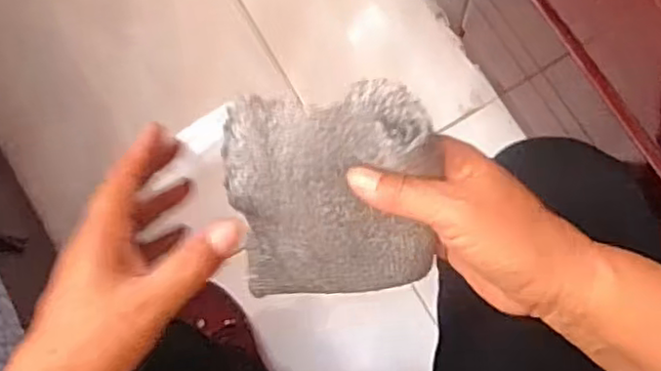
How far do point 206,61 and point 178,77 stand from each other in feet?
0.140

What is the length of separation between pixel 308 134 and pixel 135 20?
2.062 ft

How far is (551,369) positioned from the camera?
46.7 centimetres

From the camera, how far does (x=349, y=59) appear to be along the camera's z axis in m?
0.837

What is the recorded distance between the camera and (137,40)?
87.6cm

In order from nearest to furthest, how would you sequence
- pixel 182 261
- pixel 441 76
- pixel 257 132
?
pixel 182 261 < pixel 257 132 < pixel 441 76

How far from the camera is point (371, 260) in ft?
1.201

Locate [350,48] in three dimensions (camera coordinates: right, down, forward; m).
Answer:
(0.025, -0.175, 0.836)

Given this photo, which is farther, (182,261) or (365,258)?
(365,258)

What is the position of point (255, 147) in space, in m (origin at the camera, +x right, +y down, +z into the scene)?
(-0.040, -0.020, 0.349)

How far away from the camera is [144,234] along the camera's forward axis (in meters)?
0.398

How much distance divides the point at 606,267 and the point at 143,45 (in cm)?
72.0

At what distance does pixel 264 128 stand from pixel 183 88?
54.6 centimetres

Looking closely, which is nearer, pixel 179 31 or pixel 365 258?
pixel 365 258

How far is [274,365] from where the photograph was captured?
0.778 m

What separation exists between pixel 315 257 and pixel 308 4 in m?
0.548

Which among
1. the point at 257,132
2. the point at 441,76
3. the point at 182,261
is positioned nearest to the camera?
the point at 182,261

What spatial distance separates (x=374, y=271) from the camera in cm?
37.0

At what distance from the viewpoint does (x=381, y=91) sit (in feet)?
1.079

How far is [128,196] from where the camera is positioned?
1.155ft

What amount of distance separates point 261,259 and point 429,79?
49.9 cm

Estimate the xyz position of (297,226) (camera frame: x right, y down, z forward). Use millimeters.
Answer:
(-18, 23, 362)

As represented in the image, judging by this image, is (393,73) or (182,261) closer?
(182,261)
